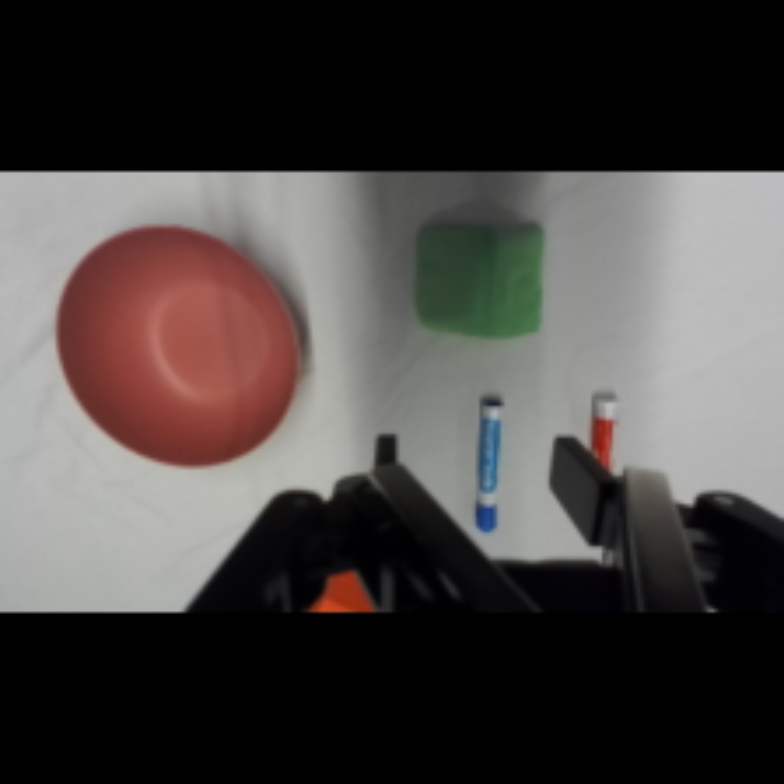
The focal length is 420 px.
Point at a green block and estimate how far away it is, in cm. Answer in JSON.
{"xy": [481, 274], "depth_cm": 32.2}
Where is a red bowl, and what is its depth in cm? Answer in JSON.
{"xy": [176, 344], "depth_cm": 35.3}
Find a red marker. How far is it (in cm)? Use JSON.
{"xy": [603, 425], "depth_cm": 35.9}
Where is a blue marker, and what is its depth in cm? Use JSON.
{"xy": [491, 460], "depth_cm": 36.7}
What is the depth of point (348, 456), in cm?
38.4
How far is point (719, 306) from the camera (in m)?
0.347
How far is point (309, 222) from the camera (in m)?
0.336
